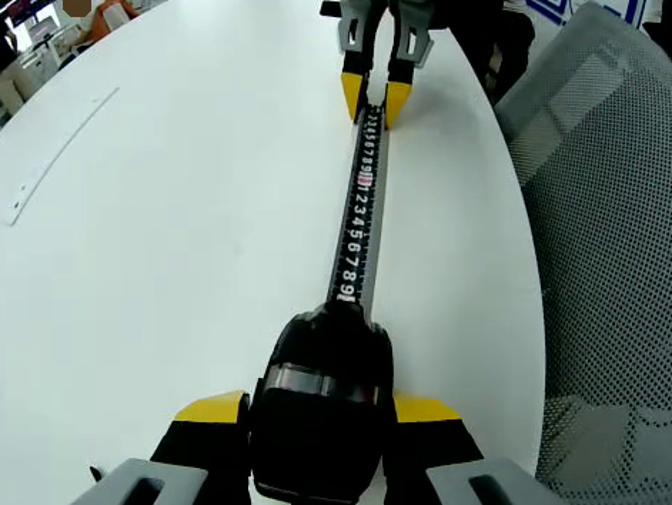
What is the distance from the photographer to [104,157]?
0.273m

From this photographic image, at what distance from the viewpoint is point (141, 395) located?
0.154 metres

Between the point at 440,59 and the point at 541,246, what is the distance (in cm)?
31.8

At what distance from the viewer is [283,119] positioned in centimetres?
28.3

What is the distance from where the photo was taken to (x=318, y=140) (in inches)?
10.38

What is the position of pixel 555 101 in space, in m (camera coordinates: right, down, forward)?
(0.236, -0.159, 0.230)

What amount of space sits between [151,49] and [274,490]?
75.7 centimetres

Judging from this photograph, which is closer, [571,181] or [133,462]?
[133,462]

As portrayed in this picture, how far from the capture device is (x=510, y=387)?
0.157 meters

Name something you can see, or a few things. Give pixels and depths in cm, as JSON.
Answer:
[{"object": "black tape measure", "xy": [318, 378], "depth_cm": 8.9}]

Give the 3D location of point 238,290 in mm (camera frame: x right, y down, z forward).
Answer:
(-64, 25, 193)

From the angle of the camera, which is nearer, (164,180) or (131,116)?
(164,180)

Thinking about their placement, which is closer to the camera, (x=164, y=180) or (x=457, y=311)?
(x=457, y=311)

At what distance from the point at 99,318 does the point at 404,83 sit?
32.5 cm

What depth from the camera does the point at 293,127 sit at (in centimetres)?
27.4

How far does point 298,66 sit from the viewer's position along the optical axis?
1.133 feet

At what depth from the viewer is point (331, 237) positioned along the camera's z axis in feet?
0.695

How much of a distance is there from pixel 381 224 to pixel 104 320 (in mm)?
225
